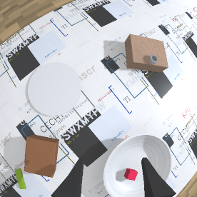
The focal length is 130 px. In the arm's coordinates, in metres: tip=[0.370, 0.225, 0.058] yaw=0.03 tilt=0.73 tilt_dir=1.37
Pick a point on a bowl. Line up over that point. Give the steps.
Bowl: pixel (133, 161)
Where the gripper would land, going straight down: (98, 144)
Offset right in the image ≈ 0.065 m
Offset up in the image ≈ -0.036 m
Image right, in the arm's axes = (cos(yaw), sin(yaw)) = (cos(0.03), sin(0.03)) = (1.000, 0.030)
Image up, in the arm's axes = (-sin(yaw), cos(yaw)) = (-0.030, 1.000)
Move = offset right × image right + offset up × image up = 0.065 × (1.000, 0.030) + (-0.036) × (-0.030, 1.000) = (0.066, -0.034) m
New position = tip + move = (0.370, 0.225) + (0.066, -0.034) = (0.436, 0.191) m
Length of the move = √(0.066² + (-0.034)²) = 0.074 m
Lined up to begin with (within 0.02 m)? 0.074 ≥ 0.02, so no
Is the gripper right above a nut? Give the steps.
Nut: pixel (154, 58)
Where the gripper would land, going straight down: (98, 144)
Offset right in the image ≈ 0.098 m
Offset up in the image ≈ 0.156 m
Image right, in the arm's axes = (cos(yaw), sin(yaw)) = (cos(0.03), sin(0.03)) = (1.000, 0.030)
Image up, in the arm's axes = (-sin(yaw), cos(yaw)) = (-0.030, 1.000)
Move = offset right × image right + offset up × image up = 0.098 × (1.000, 0.030) + 0.156 × (-0.030, 1.000) = (0.093, 0.159) m
New position = tip + move = (0.370, 0.225) + (0.093, 0.159) = (0.463, 0.384) m
Length of the move = √(0.093² + 0.159²) = 0.184 m
Lined up (within 0.02 m)? 0.184 ≥ 0.02, so no
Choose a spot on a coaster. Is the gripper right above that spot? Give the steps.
Coaster: pixel (54, 88)
Where the gripper would land, going straight down: (98, 144)
Offset right in the image ≈ -0.078 m
Offset up in the image ≈ 0.093 m
Image right, in the arm's axes = (cos(yaw), sin(yaw)) = (cos(0.03), sin(0.03)) = (1.000, 0.030)
Image up, in the arm's axes = (-sin(yaw), cos(yaw)) = (-0.030, 1.000)
Move = offset right × image right + offset up × image up = -0.078 × (1.000, 0.030) + 0.093 × (-0.030, 1.000) = (-0.081, 0.091) m
New position = tip + move = (0.370, 0.225) + (-0.081, 0.091) = (0.289, 0.316) m
Length of the move = √((-0.081)² + 0.091²) = 0.122 m
Lined up (within 0.02 m)? 0.122 ≥ 0.02, so no
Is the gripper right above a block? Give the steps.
Block: pixel (131, 174)
Where the gripper would land, going straight down: (98, 144)
Offset right in the image ≈ 0.054 m
Offset up in the image ≈ -0.054 m
Image right, in the arm's axes = (cos(yaw), sin(yaw)) = (cos(0.03), sin(0.03)) = (1.000, 0.030)
Image up, in the arm's axes = (-sin(yaw), cos(yaw)) = (-0.030, 1.000)
Move = offset right × image right + offset up × image up = 0.054 × (1.000, 0.030) + (-0.054) × (-0.030, 1.000) = (0.056, -0.052) m
New position = tip + move = (0.370, 0.225) + (0.056, -0.052) = (0.426, 0.173) m
Length of the move = √(0.056² + (-0.052)²) = 0.076 m
Lined up (within 0.02 m)? 0.076 ≥ 0.02, so no
